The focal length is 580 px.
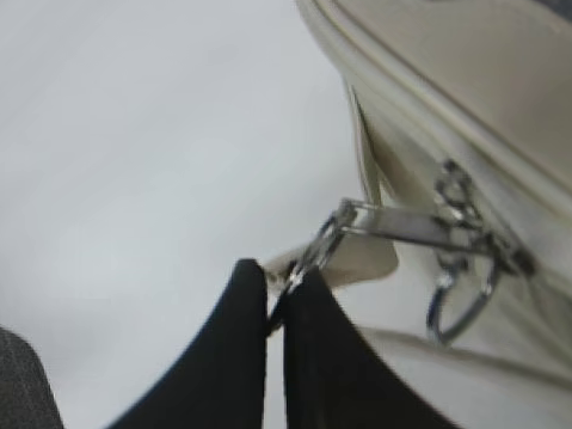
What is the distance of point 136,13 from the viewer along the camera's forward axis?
1.187 ft

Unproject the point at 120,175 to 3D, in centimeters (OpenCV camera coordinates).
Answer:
(-9.0, -2.1, 31.7)

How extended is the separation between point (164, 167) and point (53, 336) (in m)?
0.10

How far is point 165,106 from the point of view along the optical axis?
32.3cm

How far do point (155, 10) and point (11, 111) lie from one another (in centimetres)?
11.4

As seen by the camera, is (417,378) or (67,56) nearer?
(417,378)

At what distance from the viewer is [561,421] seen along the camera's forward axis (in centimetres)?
19.8

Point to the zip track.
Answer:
(419, 149)

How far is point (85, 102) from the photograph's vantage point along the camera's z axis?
34.9 cm

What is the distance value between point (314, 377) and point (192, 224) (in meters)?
0.21

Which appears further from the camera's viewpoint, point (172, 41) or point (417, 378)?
point (172, 41)

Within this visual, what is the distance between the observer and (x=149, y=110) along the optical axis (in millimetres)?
326

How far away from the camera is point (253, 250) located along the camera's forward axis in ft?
0.87

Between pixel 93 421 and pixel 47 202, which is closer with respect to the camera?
pixel 93 421

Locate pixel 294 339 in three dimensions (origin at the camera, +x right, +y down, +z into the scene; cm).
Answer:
(0.1, 1.9, 9.1)

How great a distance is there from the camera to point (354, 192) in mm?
258

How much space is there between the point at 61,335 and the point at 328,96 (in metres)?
0.17

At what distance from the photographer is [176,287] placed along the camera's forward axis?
10.84 inches
